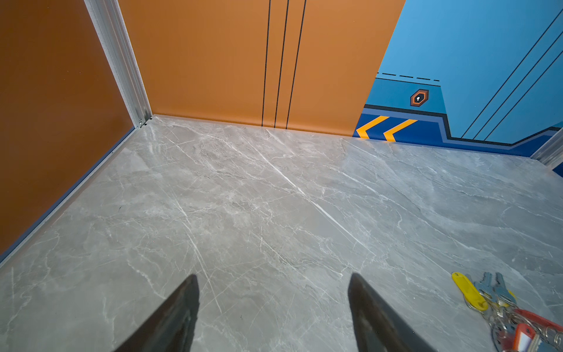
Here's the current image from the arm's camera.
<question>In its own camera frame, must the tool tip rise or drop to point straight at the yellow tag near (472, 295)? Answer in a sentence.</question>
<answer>Move down in the image.</answer>
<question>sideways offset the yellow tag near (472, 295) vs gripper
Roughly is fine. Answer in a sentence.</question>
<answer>I'd say 29cm right.</answer>
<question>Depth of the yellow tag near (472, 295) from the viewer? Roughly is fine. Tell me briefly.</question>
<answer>28cm, roughly.</answer>
